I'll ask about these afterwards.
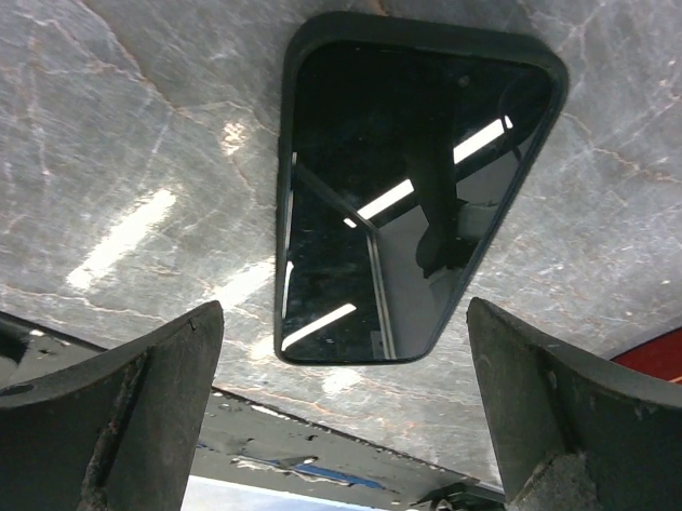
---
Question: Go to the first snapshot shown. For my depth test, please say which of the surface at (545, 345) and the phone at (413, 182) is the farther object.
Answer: That would be the phone at (413, 182).

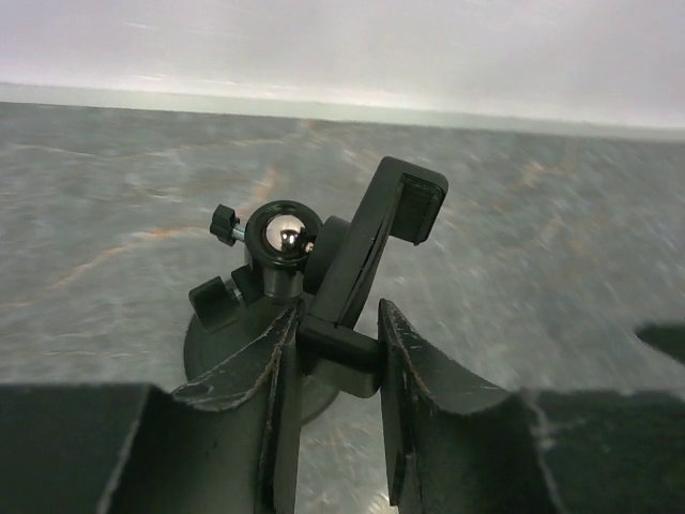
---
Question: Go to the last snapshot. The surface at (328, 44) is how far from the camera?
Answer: I'd say 14.1 inches.

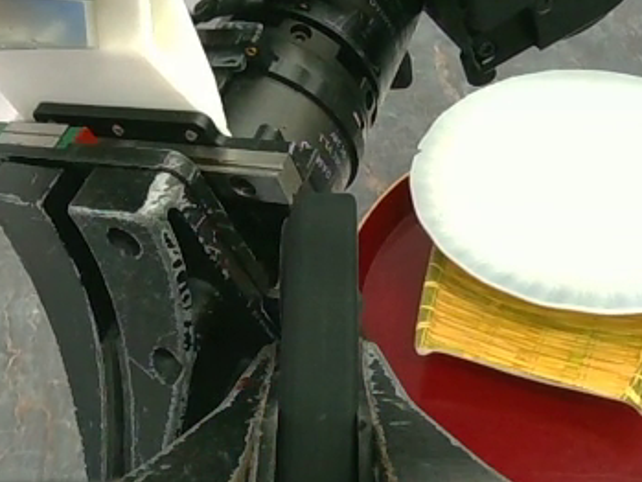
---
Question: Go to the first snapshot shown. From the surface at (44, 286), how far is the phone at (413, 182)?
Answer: They're about 5.7 inches apart.

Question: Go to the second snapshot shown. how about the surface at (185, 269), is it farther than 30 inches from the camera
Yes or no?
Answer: no

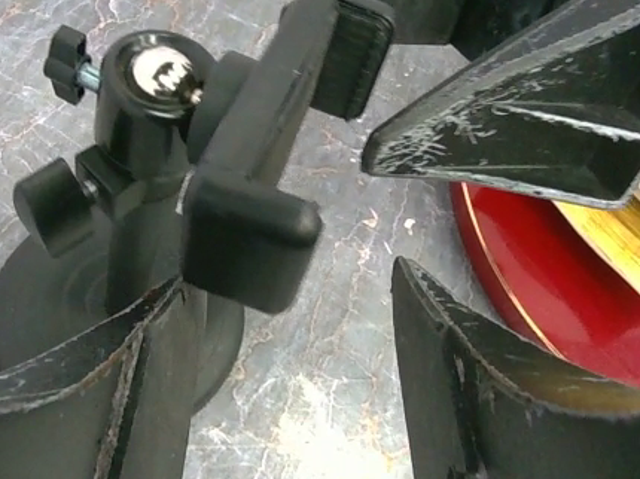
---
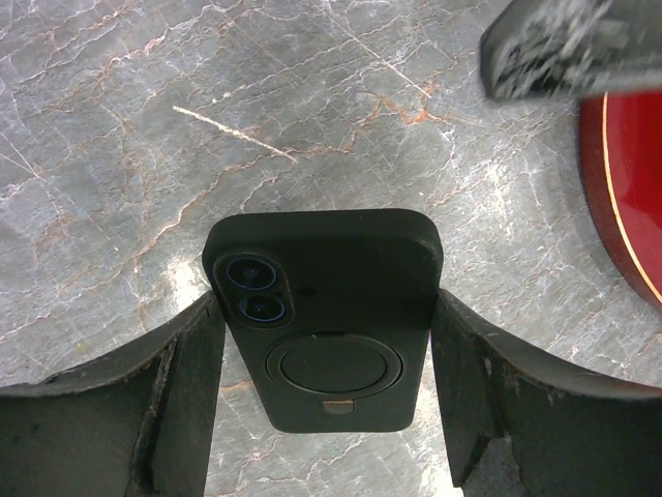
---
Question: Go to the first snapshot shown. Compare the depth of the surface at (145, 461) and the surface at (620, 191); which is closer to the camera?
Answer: I'd say the surface at (145, 461).

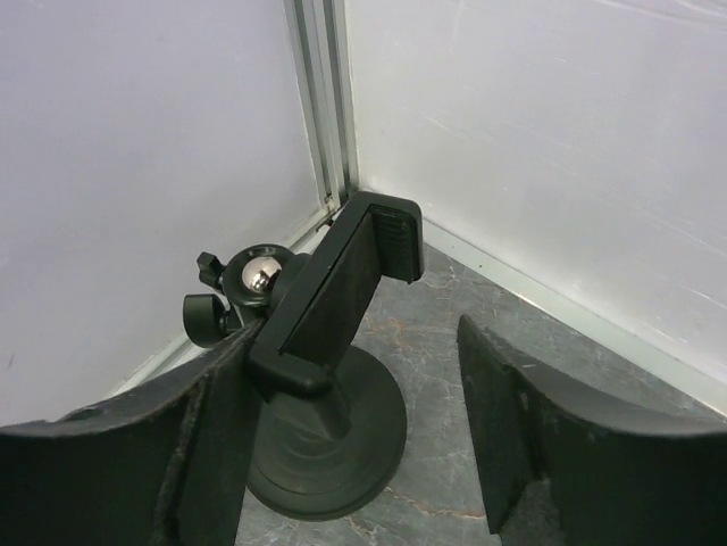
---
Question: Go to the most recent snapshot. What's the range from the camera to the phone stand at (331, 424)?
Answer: Depth: 4.8 inches.

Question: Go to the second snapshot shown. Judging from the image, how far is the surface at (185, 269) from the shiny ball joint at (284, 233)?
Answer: ~7.2 inches

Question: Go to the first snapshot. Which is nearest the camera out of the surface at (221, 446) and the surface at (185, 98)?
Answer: The surface at (185, 98) is nearer the lens.

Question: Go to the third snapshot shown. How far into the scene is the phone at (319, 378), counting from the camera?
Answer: Somewhere near 4.2 inches.

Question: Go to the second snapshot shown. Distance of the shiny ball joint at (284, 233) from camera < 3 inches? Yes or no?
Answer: no

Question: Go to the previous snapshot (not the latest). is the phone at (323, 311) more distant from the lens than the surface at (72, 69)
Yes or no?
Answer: no

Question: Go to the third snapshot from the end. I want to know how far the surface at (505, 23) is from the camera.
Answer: I'd say 8.4 inches.

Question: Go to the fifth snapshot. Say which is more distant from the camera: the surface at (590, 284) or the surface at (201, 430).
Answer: Looks like the surface at (590, 284).

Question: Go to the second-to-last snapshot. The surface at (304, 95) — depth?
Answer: Looks like 8.8 inches.

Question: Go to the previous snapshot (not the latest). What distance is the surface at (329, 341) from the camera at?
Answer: About 5.9 inches.

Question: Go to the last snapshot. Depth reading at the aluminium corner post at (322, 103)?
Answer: Close to 14.1 inches.

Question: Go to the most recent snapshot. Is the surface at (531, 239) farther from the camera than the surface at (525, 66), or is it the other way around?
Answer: The surface at (531, 239), it's more distant.

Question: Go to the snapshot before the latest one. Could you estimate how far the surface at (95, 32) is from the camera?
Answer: Approximately 7.9 inches.

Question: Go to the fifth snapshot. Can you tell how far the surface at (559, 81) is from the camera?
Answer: 2.7 inches, roughly.

